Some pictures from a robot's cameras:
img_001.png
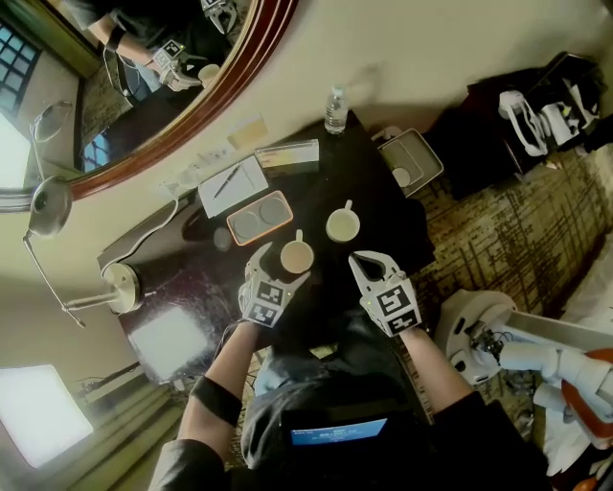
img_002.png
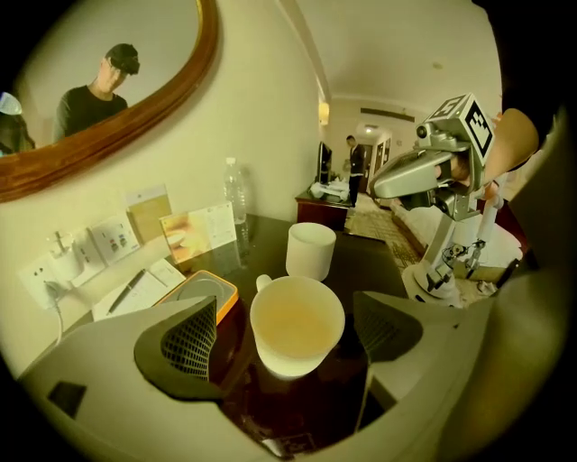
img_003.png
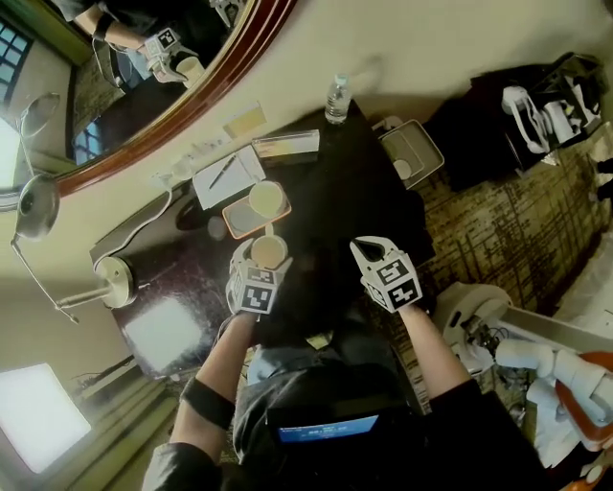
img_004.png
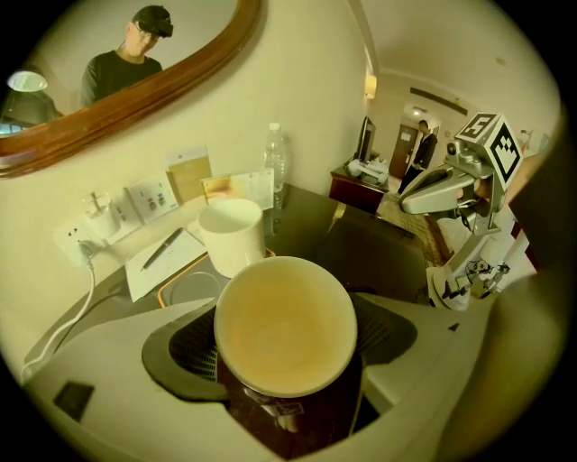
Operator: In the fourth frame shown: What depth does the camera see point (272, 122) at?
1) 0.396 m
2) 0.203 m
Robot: 1)
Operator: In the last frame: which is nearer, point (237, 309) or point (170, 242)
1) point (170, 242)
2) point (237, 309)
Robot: 2)
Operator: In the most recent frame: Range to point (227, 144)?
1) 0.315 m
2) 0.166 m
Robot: 1)
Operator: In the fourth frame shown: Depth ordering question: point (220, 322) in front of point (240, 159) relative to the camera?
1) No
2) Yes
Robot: 2)
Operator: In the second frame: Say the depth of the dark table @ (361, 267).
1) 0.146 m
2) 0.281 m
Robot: 2)
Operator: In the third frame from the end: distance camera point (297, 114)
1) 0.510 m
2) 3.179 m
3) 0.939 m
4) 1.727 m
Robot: 3)
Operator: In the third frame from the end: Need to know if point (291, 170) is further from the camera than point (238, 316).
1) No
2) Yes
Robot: 2)
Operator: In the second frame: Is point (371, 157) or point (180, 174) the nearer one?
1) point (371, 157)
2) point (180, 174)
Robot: 2)
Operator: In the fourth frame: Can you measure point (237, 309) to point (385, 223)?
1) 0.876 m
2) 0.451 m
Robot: 2)
